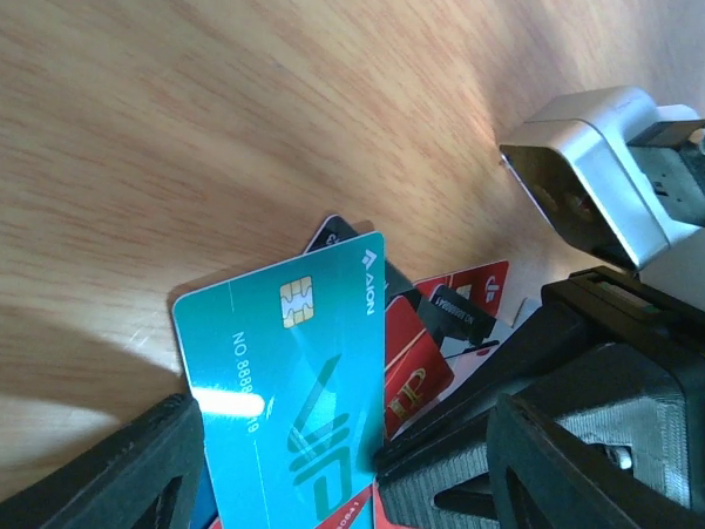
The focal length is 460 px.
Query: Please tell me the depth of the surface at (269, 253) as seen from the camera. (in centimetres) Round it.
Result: It's about 10 centimetres away.
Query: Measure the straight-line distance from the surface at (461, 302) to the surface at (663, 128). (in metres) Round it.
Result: Just about 0.08 metres.
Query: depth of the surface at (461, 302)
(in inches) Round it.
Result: Approximately 6 inches.
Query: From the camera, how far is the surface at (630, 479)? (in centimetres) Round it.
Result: About 6 centimetres from the camera.
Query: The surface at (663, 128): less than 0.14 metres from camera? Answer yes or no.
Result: Yes.
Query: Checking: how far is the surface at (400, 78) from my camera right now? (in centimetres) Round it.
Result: Roughly 11 centimetres from the viewpoint.
